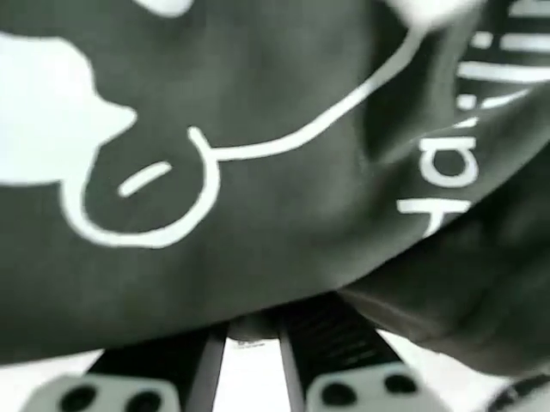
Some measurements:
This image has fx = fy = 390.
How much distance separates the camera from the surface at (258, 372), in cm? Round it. I'd estimate 13 centimeters.
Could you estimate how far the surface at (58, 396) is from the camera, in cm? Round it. 7 centimeters or so.
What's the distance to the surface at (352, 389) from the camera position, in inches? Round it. It's about 3 inches away.
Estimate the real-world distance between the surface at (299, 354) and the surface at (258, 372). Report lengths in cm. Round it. Approximately 5 centimeters.
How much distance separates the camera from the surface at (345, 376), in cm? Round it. About 8 centimeters.
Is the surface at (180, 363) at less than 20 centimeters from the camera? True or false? True
